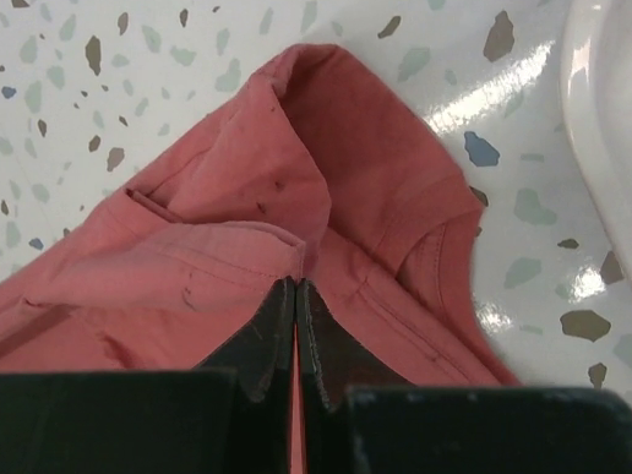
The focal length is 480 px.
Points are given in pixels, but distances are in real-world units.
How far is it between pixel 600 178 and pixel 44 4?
35.8 centimetres

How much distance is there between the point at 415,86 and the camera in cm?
24.7

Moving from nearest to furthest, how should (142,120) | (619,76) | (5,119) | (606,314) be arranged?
(619,76) < (606,314) < (142,120) < (5,119)

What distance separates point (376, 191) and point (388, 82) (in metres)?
0.057

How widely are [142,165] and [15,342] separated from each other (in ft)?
0.613

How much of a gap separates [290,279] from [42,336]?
1.017 feet

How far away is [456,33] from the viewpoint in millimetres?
236

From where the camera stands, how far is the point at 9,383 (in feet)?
0.107

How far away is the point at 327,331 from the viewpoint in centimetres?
10.1

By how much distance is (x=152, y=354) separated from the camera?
332mm

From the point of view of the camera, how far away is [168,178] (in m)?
0.284

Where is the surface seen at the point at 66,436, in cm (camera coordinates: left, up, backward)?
(1.6, -1.3, -3.1)

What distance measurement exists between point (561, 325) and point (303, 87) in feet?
0.586

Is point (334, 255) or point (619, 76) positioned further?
point (334, 255)

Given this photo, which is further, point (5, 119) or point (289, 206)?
point (5, 119)

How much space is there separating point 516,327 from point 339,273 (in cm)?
9.5

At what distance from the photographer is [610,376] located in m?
0.238

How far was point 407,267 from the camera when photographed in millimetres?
257

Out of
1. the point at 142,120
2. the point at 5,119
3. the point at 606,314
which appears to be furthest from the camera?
the point at 5,119

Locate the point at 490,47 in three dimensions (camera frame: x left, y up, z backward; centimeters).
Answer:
(-8.4, 9.1, -23.2)

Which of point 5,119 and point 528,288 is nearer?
point 528,288

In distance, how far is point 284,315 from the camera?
0.111 meters

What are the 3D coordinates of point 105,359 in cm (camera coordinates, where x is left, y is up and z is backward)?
(15.7, -9.1, -35.2)
